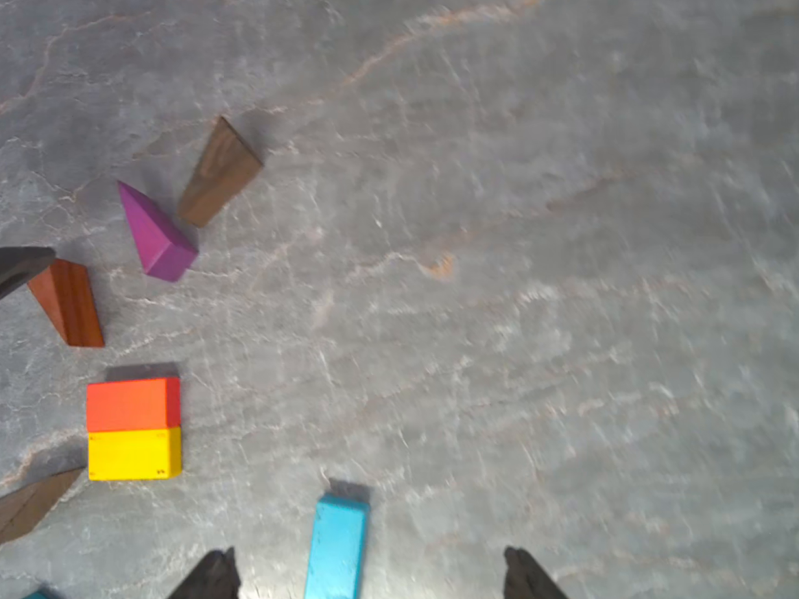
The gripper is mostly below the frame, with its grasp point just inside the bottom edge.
| lateral correction for the yellow block at x=133, y=457 | 0.145 meters to the left |
| the yellow block at x=133, y=457 forward distance from tips along the gripper's axis | 0.152 meters |
